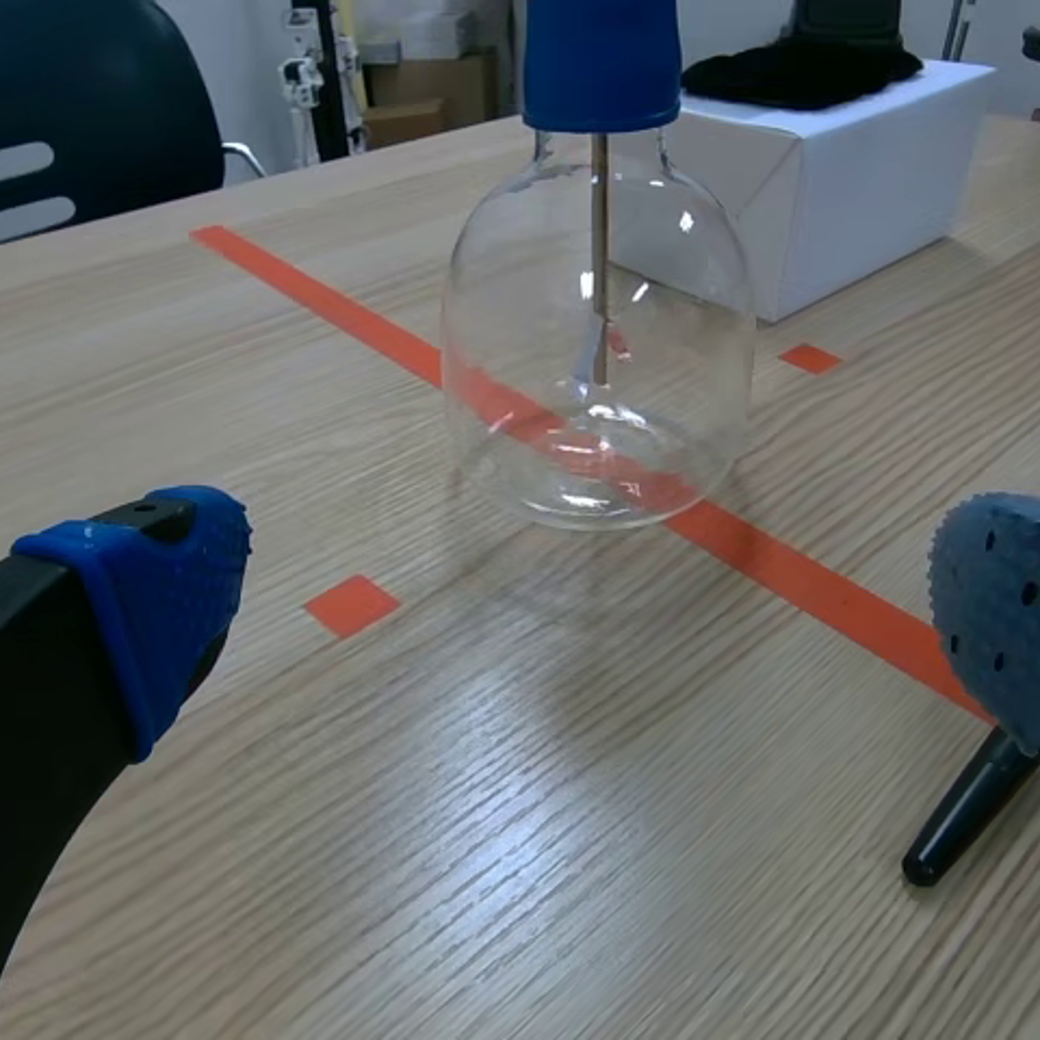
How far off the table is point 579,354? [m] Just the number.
0.063
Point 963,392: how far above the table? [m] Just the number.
0.000
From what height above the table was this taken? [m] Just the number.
0.166
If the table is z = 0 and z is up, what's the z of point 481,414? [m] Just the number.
0.041
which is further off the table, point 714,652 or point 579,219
point 579,219
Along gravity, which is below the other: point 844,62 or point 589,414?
point 589,414
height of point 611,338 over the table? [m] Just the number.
0.067
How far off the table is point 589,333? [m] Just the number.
0.068
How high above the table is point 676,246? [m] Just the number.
0.084
